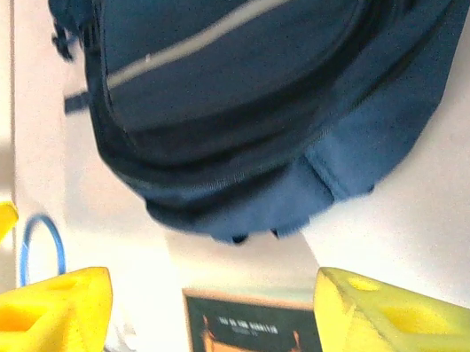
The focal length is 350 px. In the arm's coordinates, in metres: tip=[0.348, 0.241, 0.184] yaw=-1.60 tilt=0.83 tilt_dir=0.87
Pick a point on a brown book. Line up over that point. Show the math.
Brown book: at (249, 338)
Spot straight below the gripper: (385, 217)
Gap right in the picture ≈ -0.095 m
Gap up in the picture ≈ -0.104 m
Picture right, in the arm's axes = (cos(yaw), sin(yaw)) = (cos(-1.60), sin(-1.60)) = (-0.029, -1.000)
Picture up, in the arm's axes = (-sin(yaw), cos(yaw)) = (1.000, -0.029)
Move = gap right * picture right + gap up * picture up = -0.095 * (-0.029, -1.000) + (-0.104) * (1.000, -0.029) = (-0.101, 0.098) m
New position = tip + move = (0.348, 0.241) + (-0.101, 0.098) = (0.247, 0.339) m
Distance to move = sqrt((-0.101)^2 + 0.098^2) = 0.141 m
Already lined up (within 0.02 m)? 0.141 >= 0.02, so no
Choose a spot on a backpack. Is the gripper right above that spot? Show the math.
Backpack: at (237, 81)
Spot straight below the gripper: (385, 217)
Gap right in the picture ≈ -0.069 m
Gap up in the picture ≈ 0.086 m
Picture right, in the arm's axes = (cos(yaw), sin(yaw)) = (cos(-1.60), sin(-1.60)) = (-0.029, -1.000)
Picture up, in the arm's axes = (-sin(yaw), cos(yaw)) = (1.000, -0.029)
Move = gap right * picture right + gap up * picture up = -0.069 * (-0.029, -1.000) + 0.086 * (1.000, -0.029) = (0.088, 0.067) m
New position = tip + move = (0.348, 0.241) + (0.088, 0.067) = (0.436, 0.308) m
Distance to move = sqrt(0.088^2 + 0.067^2) = 0.111 m
Lined up (within 0.02 m)? 0.111 >= 0.02, so no
